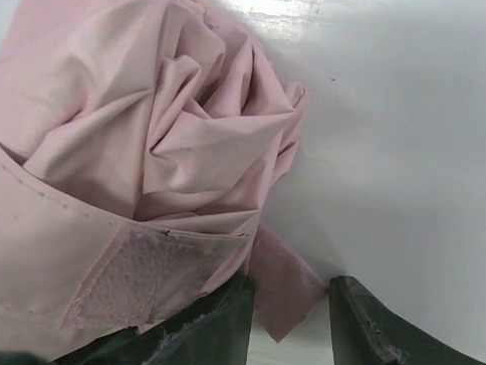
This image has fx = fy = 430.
**If I flick the bunched umbrella located at (x=146, y=123) sideways toward whichever left-or-right border of the image is farthest, does it go left or right?**
Right

**Where would the strap located at (x=5, y=233) land, bottom or top, once the image is given a quarter-turn clockwise?**
Top

**Gripper yanks the strap located at (x=5, y=233) sideways, camera view: which way does it go, left or right?**
Right

